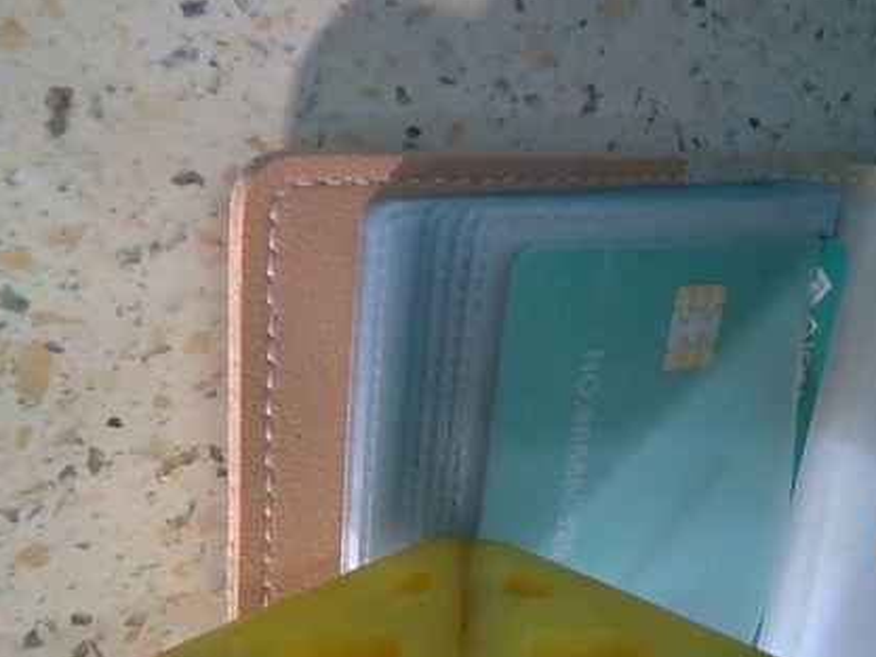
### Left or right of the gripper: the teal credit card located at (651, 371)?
right

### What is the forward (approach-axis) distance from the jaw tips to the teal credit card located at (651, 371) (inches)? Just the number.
0.7

